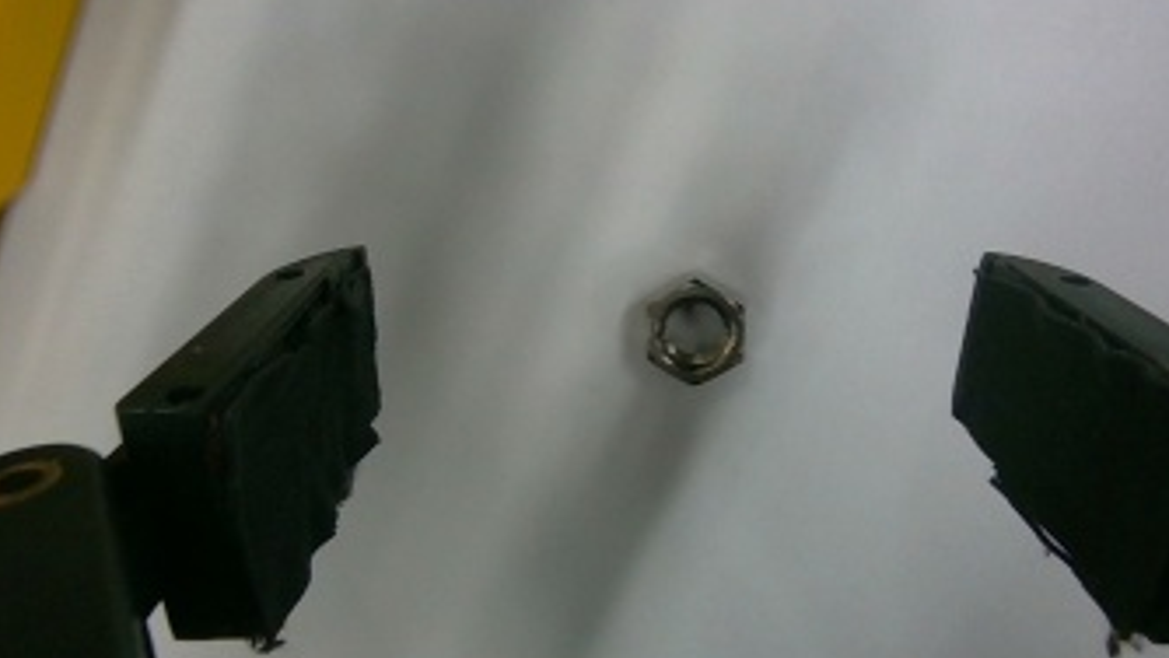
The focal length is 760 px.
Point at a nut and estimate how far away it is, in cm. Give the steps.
Position in the image: (694, 358)
Opposite edges: (696, 278), (696, 383)
Size in the image = 383 - 278 = 105 px
True size ≈ 2.3 cm
Distance = focal length · true size / size in the image = 760 · 2.3 / 105 = 16.6 cm
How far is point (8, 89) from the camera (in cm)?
16.7
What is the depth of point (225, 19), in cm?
17.3
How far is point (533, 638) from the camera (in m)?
0.182
